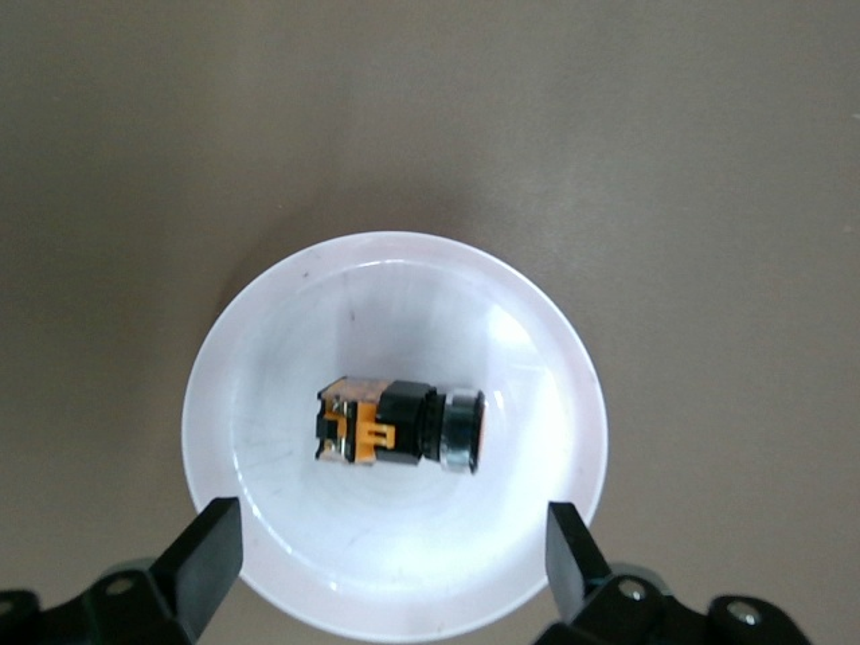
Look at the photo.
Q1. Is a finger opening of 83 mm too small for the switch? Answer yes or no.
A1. No

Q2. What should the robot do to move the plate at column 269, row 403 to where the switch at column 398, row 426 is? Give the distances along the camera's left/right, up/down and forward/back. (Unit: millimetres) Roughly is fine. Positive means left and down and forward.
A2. (-62, 4, -35)

